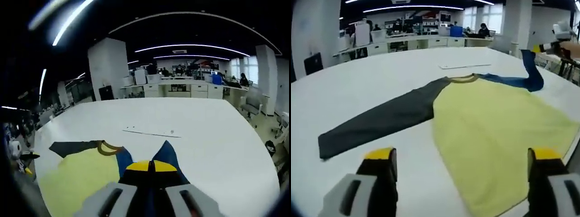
Which one is farther, camera-wise: pixel 550,153 or pixel 486,50? Answer: Pixel 486,50.
Along the viewing direction, how far away is the thin flat template at pixel 463,66 (cm)? Answer: ~61.0 cm.
Estimate the true distance between pixel 468,104 and the blue sleeve at pixel 530,68. (in cm) Answer: ~30.9 cm.
How far is the white table at pixel 351,93 from me, looking through this camera (cm)? Answer: ~42.9 cm.
